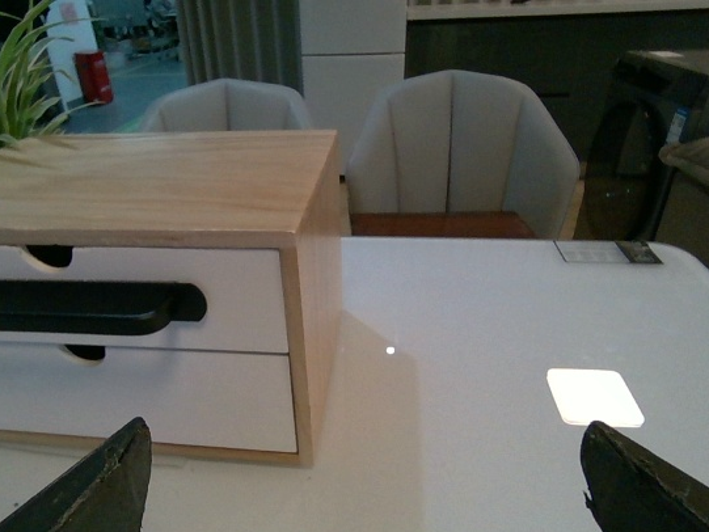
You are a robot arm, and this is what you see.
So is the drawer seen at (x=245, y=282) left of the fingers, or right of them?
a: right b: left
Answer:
b
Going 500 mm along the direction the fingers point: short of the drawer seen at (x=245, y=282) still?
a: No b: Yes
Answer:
a
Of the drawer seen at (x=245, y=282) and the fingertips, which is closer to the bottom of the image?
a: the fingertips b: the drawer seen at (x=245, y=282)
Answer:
a
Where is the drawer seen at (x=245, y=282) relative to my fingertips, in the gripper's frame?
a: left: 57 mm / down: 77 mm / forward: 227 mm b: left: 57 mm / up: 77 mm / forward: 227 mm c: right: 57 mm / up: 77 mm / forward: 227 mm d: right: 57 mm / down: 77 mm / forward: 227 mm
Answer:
a
